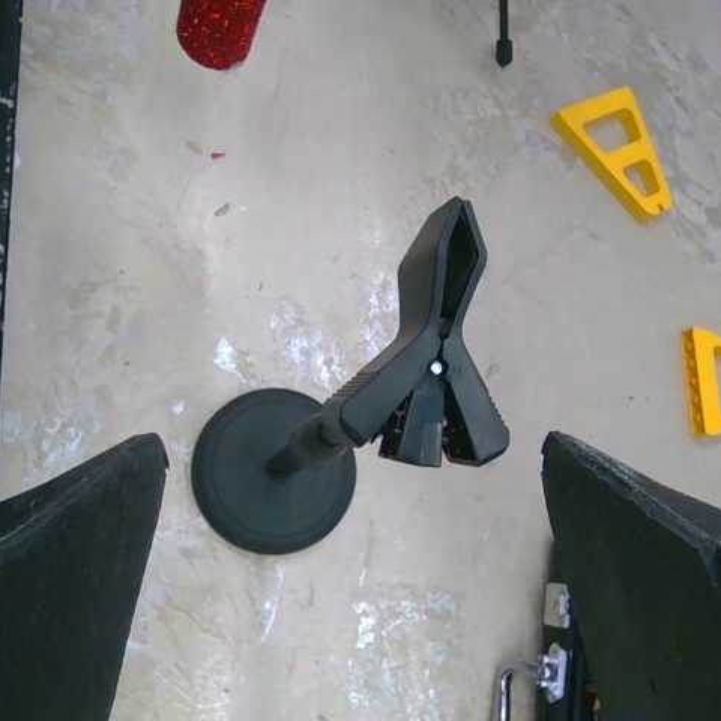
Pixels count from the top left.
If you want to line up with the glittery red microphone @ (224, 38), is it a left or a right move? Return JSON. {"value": "left"}
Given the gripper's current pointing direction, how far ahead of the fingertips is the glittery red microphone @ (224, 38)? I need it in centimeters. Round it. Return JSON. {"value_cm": 25}
